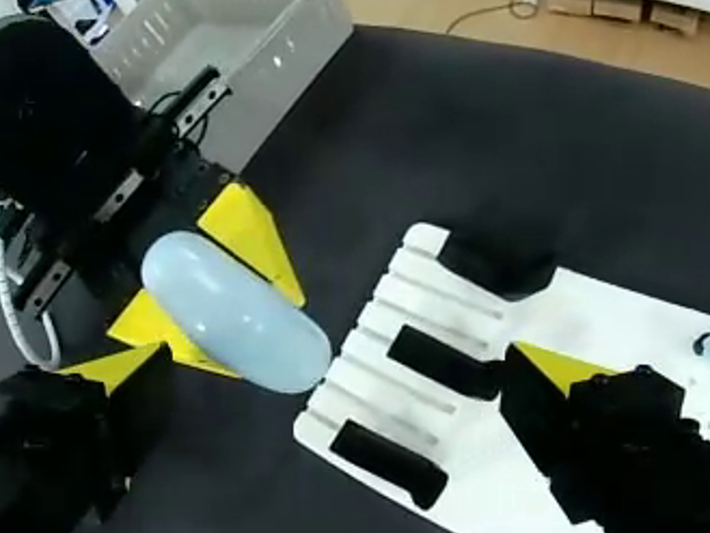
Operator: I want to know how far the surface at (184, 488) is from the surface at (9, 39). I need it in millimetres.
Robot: 284mm.
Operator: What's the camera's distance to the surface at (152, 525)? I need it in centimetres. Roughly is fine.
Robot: 27cm.
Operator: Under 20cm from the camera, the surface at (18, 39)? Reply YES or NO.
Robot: YES.
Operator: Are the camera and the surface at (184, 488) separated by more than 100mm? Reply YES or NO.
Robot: YES.
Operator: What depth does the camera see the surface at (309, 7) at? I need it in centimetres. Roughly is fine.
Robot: 36cm.
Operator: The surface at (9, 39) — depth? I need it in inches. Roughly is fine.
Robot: 5in.
